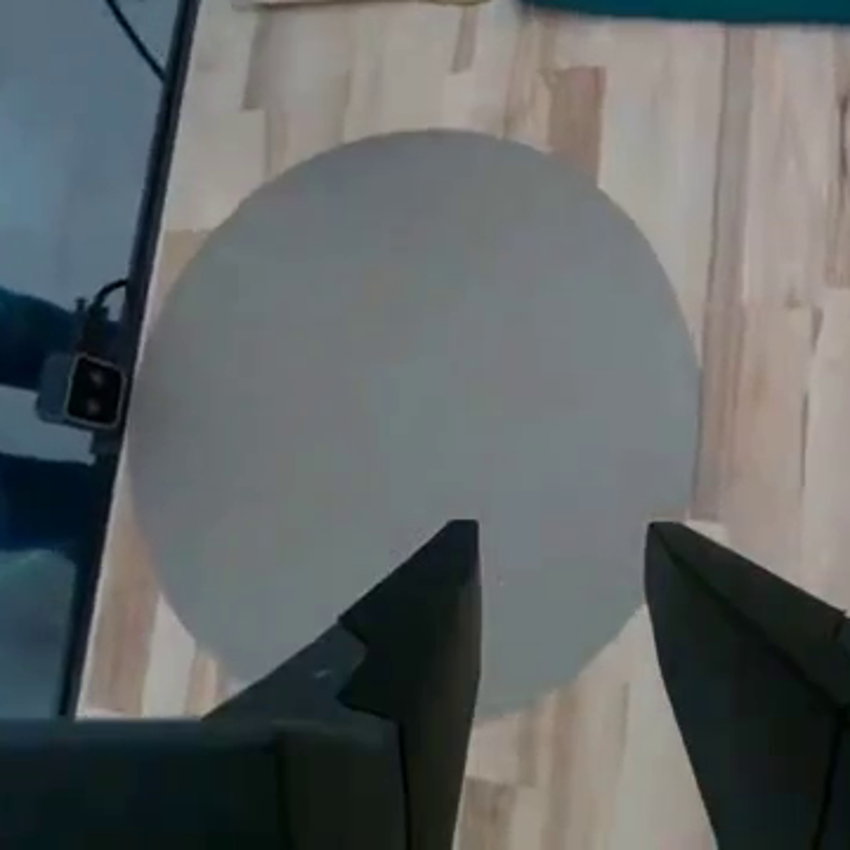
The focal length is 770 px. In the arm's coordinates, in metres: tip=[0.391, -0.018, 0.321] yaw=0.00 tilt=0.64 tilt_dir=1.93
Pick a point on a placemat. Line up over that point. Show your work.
Placemat: at (409, 404)
Where the gripper would land: (667, 594)
Error right in the picture ≈ -0.151 m
Error up in the picture ≈ 0.114 m
Picture right, in the arm's axes = (cos(yaw), sin(yaw)) = (cos(0.00), sin(0.00)) = (1.000, 0.000)
Picture up, in the arm's axes = (-sin(yaw), cos(yaw)) = (0.000, 1.000)
Move = error right * picture right + error up * picture up = -0.151 * (1.000, 0.000) + 0.114 * (0.000, 1.000) = (-0.151, 0.114) m
Goal = tip + move = (0.391, -0.018) + (-0.151, 0.114) = (0.240, 0.096) m
Length of the move = sqrt((-0.151)^2 + 0.114^2) = 0.189 m
Lined up before moving (within 0.02 m)? 0.189 >= 0.02, so no
